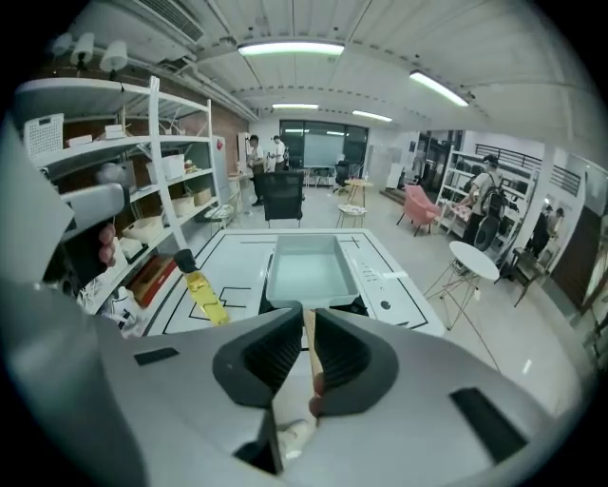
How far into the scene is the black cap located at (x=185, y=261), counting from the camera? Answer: The distance between the lens and the black cap located at (x=185, y=261) is 0.6 ft.
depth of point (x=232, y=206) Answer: Seen from the camera, point (x=232, y=206) lies at a depth of 6.3 ft.
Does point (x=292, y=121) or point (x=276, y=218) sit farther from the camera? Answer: Between point (x=292, y=121) and point (x=276, y=218), the more distant from the lens is point (x=292, y=121).
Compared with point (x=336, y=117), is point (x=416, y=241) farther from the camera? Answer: No.
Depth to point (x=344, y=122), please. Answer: From the lens, point (x=344, y=122) is about 14.1 ft away.
